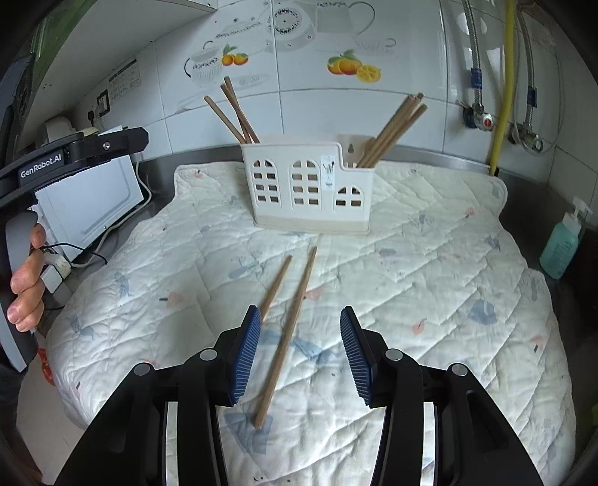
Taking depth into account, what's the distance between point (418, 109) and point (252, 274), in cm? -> My estimate is 28.3cm.
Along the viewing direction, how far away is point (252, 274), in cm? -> 29.4cm or so.
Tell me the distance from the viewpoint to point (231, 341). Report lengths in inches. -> Approximately 3.5in.
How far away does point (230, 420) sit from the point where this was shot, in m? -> Looks like 0.154m.
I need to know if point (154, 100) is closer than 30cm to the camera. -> No.
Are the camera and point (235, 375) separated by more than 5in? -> No.
